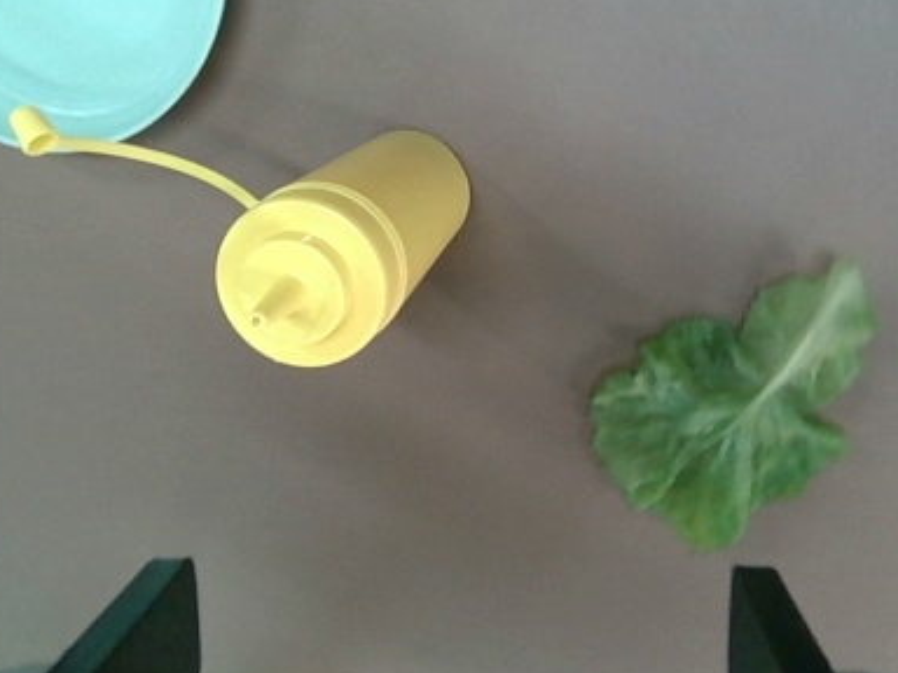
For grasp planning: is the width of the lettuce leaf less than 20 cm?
yes
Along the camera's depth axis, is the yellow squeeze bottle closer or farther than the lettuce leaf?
closer
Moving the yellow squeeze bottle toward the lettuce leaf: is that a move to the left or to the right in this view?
right
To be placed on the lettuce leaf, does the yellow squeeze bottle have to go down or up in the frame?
down
